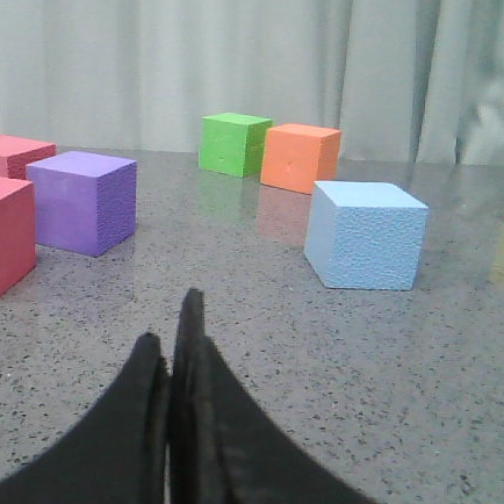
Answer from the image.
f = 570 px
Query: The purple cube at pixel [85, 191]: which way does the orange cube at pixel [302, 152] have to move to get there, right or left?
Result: left
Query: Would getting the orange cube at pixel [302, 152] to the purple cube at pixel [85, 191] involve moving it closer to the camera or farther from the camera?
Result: closer
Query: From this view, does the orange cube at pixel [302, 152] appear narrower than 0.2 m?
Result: Yes
